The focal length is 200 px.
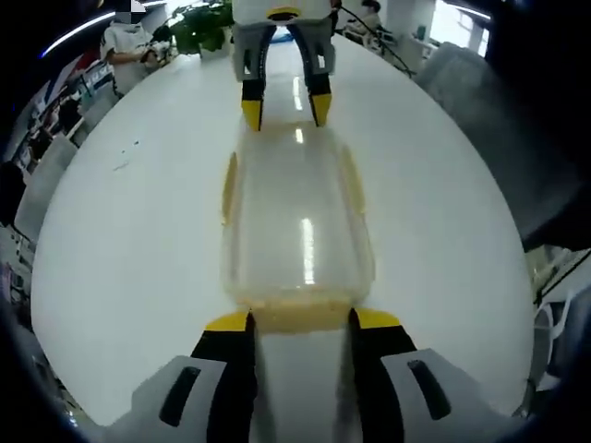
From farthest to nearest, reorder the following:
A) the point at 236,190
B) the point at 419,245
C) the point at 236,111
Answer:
the point at 236,111 > the point at 236,190 > the point at 419,245

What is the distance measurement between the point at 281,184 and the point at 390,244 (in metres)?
0.108

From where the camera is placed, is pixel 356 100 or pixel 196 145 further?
pixel 356 100

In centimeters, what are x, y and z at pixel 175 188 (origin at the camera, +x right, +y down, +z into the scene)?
(-13.6, -3.5, 17.9)

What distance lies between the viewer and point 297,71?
12.85 inches

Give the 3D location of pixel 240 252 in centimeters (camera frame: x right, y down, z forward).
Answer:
(-4.7, 2.4, 14.5)

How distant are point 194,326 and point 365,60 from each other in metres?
0.667

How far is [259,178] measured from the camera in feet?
0.588

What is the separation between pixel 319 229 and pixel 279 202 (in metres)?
0.042

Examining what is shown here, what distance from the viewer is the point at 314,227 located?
0.154 meters

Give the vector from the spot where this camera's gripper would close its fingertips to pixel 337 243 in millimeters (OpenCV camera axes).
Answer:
(30, -33, 23)

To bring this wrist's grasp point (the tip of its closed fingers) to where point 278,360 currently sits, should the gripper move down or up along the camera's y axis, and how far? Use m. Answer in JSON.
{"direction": "down", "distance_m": 0.045}

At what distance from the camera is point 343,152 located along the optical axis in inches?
7.66

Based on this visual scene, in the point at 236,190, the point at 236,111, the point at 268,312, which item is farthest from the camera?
the point at 236,111

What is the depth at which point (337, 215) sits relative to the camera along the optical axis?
6.26 inches

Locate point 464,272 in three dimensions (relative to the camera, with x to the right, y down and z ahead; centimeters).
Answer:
(15.3, 4.8, 12.9)

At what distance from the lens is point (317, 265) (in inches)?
5.51

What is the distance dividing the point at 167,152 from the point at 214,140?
0.249ft

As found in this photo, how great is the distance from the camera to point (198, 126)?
0.766ft

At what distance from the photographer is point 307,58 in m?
0.145

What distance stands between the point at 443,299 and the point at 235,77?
51.0cm

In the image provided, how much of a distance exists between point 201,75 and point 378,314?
2.090 ft

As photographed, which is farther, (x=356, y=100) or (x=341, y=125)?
(x=356, y=100)

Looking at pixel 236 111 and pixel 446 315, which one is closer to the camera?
pixel 446 315

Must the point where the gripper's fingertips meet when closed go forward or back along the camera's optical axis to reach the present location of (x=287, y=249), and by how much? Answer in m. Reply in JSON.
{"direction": "forward", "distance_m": 0.022}

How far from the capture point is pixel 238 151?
199mm

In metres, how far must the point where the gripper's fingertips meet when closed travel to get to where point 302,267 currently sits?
0.023
